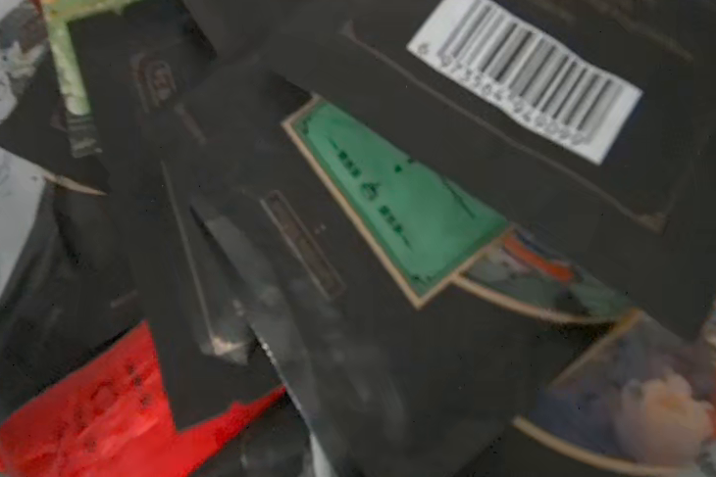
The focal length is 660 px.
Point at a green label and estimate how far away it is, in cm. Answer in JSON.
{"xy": [423, 220], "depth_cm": 10.8}
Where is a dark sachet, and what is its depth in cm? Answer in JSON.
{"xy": [574, 28], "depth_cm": 11.5}
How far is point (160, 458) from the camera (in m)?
0.119
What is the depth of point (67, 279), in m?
0.152
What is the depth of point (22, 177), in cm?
17.1
